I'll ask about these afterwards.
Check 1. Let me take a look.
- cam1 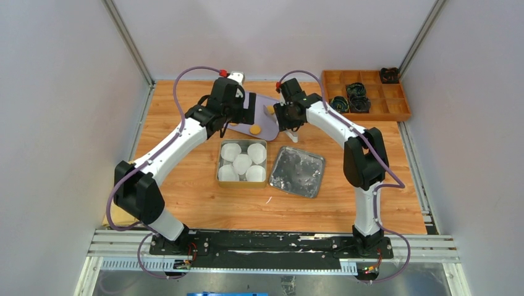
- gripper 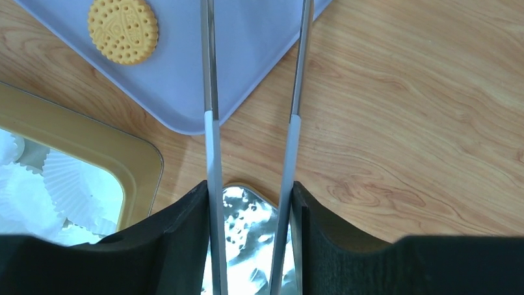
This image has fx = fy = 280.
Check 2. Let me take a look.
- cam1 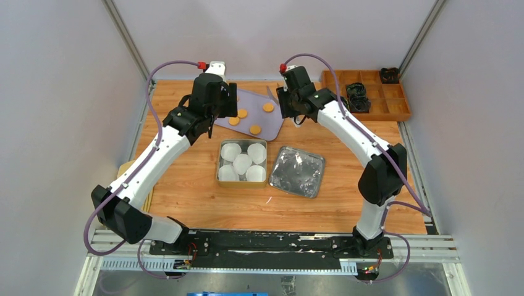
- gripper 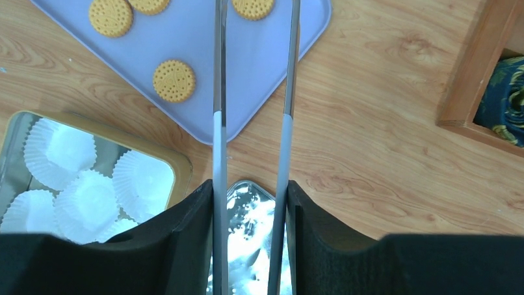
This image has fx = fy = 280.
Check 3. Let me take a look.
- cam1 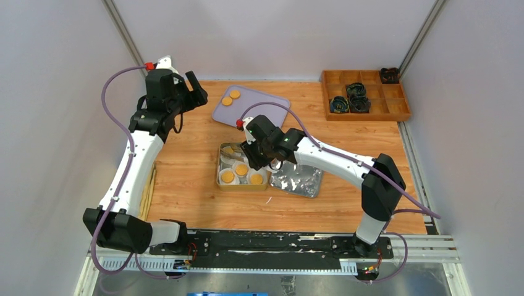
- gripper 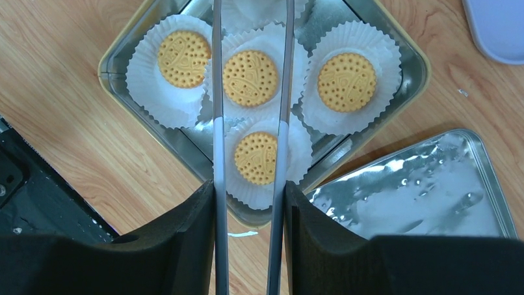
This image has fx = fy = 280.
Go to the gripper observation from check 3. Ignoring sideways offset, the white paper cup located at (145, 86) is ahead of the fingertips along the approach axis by 4.5 inches.
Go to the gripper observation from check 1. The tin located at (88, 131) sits 5.4 inches from the gripper's fingertips.
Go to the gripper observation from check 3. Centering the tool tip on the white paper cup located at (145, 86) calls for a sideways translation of 3.7 inches left.
